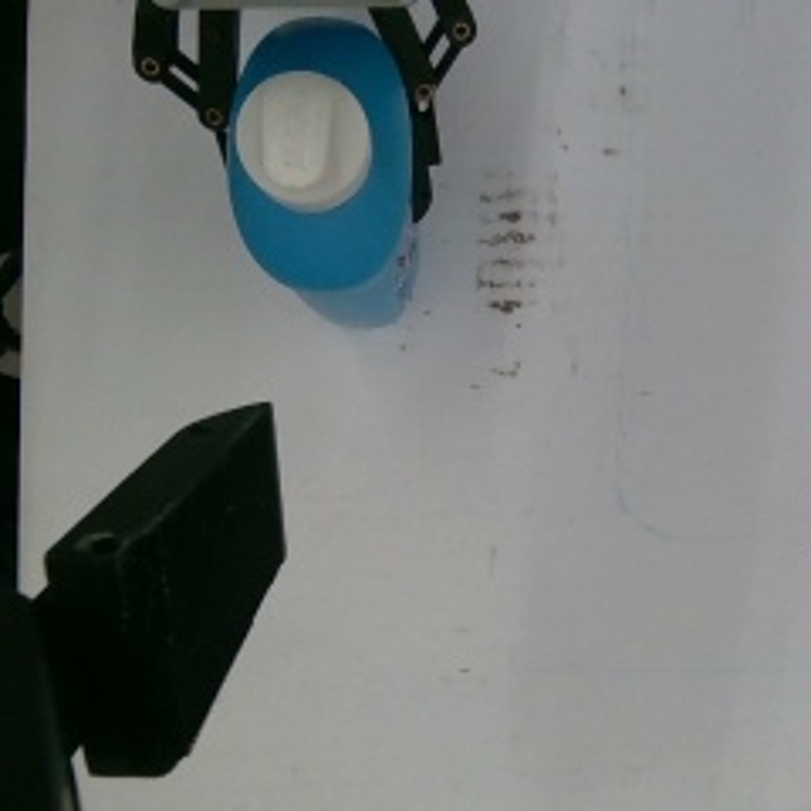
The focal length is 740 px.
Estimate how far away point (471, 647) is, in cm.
38.3
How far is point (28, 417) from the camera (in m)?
0.363
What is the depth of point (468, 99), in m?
0.370
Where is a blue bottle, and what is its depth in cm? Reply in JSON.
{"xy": [322, 143], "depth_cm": 18.2}
